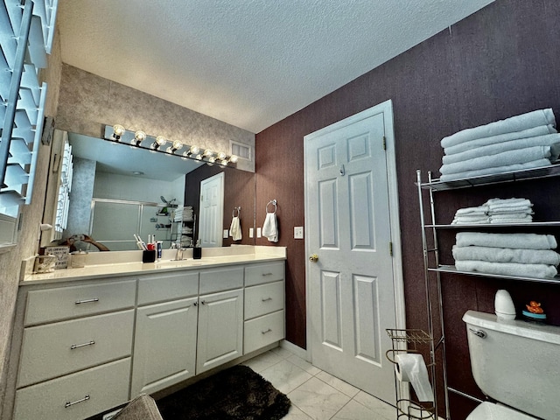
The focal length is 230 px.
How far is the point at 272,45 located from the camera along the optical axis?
5.26 feet

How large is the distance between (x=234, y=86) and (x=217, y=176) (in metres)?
0.92

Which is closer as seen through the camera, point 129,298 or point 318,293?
point 129,298

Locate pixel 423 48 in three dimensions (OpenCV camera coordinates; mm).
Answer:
(960, -1076, 1566)

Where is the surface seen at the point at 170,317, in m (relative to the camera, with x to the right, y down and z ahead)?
(-0.74, 0.72, 1.58)

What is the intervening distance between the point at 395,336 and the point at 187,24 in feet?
7.76

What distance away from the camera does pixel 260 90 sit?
208 cm

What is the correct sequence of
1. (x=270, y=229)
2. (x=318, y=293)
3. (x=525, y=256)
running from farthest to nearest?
1. (x=270, y=229)
2. (x=318, y=293)
3. (x=525, y=256)

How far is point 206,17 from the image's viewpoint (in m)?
1.41

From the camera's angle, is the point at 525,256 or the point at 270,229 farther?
the point at 270,229

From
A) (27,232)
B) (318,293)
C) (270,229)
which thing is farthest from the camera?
(270,229)

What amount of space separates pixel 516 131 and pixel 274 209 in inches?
74.9

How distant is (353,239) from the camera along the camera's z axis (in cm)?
184

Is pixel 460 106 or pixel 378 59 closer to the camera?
pixel 460 106

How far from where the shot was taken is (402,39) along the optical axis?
1.56 m

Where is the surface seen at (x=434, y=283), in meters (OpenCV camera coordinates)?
(0.93, 0.44, 1.41)

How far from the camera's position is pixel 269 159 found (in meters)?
2.67

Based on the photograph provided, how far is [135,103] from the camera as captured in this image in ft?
6.73

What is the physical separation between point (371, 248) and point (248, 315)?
1165mm

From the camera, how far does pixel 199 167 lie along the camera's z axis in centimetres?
241

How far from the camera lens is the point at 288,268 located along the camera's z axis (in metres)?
2.34

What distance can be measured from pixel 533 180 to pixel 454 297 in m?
0.71

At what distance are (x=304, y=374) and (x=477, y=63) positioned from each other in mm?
2408
